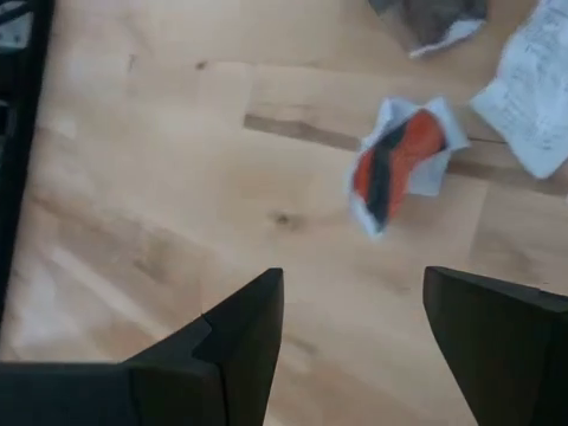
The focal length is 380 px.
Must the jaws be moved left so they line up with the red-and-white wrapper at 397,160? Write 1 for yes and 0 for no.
0
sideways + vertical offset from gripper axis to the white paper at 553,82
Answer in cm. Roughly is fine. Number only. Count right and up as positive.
[+9, +5]
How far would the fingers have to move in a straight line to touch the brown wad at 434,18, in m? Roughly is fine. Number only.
0.14
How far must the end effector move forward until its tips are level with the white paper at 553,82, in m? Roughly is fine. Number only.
0.07
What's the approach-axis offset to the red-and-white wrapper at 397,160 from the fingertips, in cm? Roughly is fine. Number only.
7
